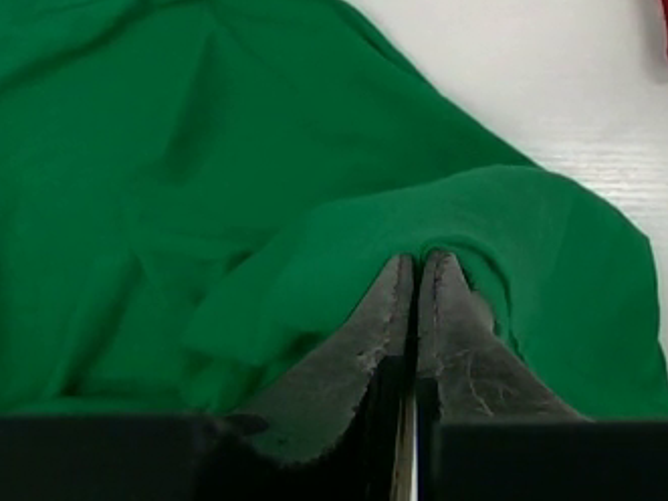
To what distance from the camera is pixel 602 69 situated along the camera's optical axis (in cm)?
45.4

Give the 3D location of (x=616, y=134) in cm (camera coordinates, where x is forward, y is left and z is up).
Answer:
(45.3, -16.7, 6.8)

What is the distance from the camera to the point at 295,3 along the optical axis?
473mm

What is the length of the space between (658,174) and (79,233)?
343mm

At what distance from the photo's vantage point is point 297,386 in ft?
0.30

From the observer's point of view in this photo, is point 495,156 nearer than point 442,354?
No

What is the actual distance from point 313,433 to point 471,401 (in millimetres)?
18

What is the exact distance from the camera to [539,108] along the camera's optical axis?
45.9cm

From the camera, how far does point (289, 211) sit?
477mm

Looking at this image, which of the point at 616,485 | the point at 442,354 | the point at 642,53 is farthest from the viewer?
the point at 642,53

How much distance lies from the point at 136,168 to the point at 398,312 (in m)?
0.40

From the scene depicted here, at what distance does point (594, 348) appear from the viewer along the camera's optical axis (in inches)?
16.36

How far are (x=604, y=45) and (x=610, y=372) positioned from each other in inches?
7.55

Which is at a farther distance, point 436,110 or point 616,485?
point 436,110

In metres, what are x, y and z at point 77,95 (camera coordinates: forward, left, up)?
(0.494, 0.151, 0.093)

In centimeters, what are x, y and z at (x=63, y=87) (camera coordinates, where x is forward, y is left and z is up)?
(49.5, 16.0, 9.8)

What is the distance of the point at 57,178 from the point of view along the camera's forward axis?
1.625ft

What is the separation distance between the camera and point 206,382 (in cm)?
47.9

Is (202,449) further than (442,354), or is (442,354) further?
(442,354)

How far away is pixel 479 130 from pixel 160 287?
207 mm

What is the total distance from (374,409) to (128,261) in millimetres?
422

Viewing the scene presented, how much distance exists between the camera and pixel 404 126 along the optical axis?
46.7 cm

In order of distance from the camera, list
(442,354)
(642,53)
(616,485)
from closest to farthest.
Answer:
(616,485) → (442,354) → (642,53)
